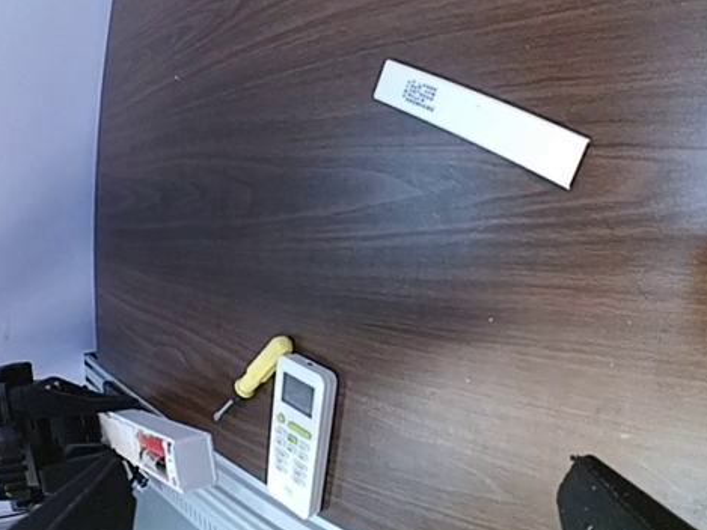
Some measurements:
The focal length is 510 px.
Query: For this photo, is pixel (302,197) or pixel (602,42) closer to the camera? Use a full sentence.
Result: Looking at pixel (302,197) and pixel (602,42), the camera sits closer to pixel (602,42).
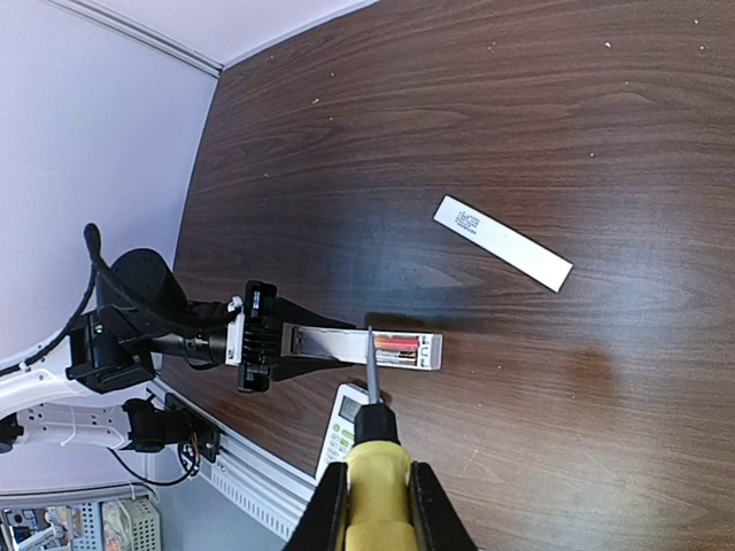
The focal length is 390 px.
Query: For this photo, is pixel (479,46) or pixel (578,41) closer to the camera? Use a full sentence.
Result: Looking at pixel (479,46) and pixel (578,41), the camera sits closer to pixel (578,41).
